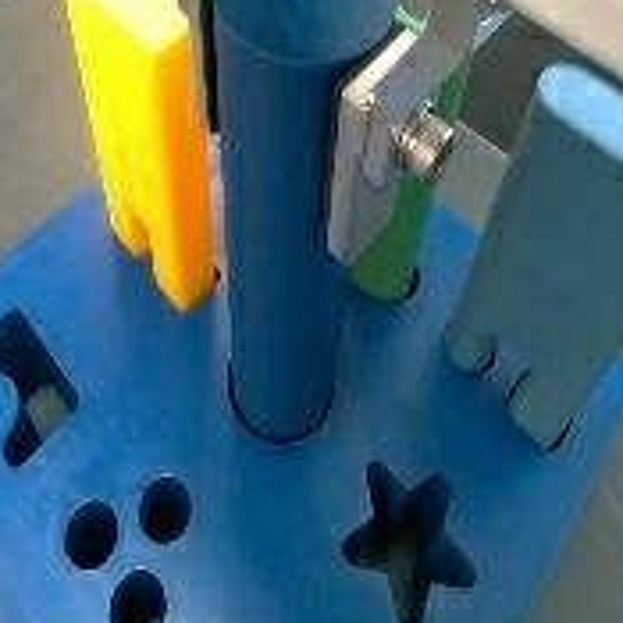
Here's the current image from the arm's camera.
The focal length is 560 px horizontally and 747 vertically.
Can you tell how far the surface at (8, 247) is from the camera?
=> 30.1cm
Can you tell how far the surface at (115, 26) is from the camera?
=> 16.3cm
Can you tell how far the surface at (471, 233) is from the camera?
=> 27.1cm
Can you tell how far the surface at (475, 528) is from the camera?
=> 20.9cm
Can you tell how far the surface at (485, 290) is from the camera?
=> 20.9cm
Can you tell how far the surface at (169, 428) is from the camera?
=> 21.3cm
